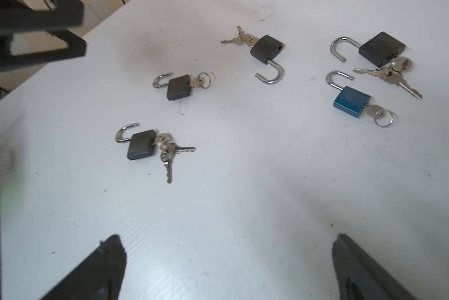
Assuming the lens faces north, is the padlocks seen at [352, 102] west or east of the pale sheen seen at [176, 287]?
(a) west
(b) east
(b)
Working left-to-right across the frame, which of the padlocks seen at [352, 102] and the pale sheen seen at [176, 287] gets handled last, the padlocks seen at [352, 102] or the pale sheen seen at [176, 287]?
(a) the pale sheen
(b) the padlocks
(b)
